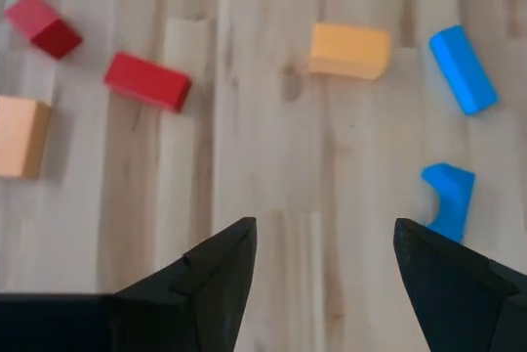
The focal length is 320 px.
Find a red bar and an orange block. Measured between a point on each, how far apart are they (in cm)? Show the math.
Red bar: at (146, 80), depth ≈ 24.8 cm
Orange block: at (349, 51), depth ≈ 25.0 cm
Difference in the image plane ≈ 16.2 cm
Depth difference = 25.0 - 24.8 = 0.2 cm
Distance = √(difference in the image plane² + depth difference²) = √(16.2² + 0.2²) = 16.2 cm
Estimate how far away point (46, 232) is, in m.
0.239
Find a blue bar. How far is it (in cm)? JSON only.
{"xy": [463, 67], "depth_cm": 26.5}
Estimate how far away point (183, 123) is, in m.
0.259
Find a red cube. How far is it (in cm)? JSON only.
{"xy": [43, 27], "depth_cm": 23.3}
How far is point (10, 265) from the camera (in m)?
0.234
